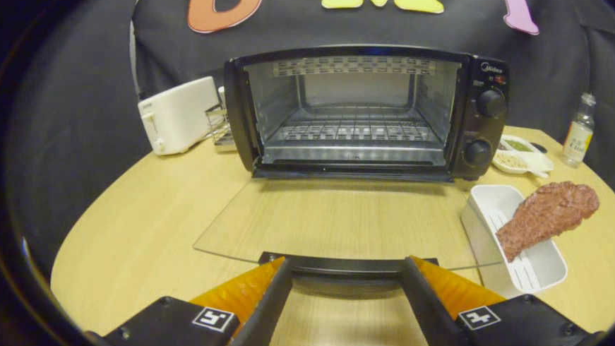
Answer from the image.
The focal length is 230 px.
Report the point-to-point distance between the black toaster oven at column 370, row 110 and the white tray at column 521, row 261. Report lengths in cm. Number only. 38.5
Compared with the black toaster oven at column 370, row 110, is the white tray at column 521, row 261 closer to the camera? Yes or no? Yes
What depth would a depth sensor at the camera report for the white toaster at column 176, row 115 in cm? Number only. 41.9
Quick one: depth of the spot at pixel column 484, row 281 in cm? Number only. 13.4
